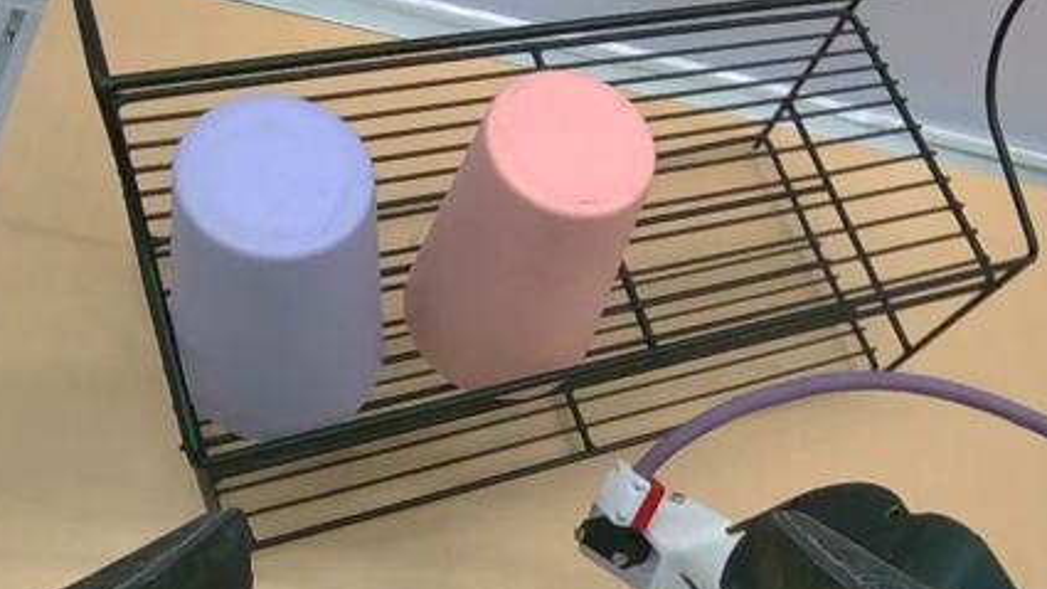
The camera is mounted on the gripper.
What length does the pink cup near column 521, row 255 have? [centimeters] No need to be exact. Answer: Around 13 cm long.
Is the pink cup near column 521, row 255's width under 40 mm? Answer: nope
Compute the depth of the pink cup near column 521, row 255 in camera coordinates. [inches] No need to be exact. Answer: Maybe 13 in.
